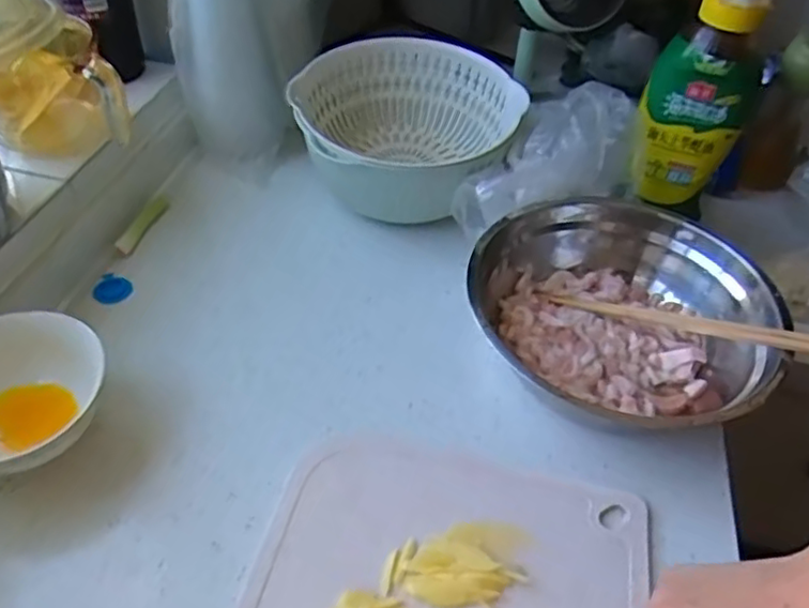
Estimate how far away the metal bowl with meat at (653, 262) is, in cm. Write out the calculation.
Endpoints: (472, 313), (788, 313)
Physical size: about 27.1 cm
Apparent size = 788 - 472 = 316 px
Focal length: about 670 px
Depth = focal length * physical size / apparent size = 670 * 27.1 / 316 = 57.5 cm
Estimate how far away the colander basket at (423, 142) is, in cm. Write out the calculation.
Endpoints: (286, 99), (530, 99)
Physical size: about 25.6 cm
Apparent size = 530 - 286 = 244 px
Depth = focal length * physical size / apparent size = 670 * 25.6 / 244 = 70.3 cm
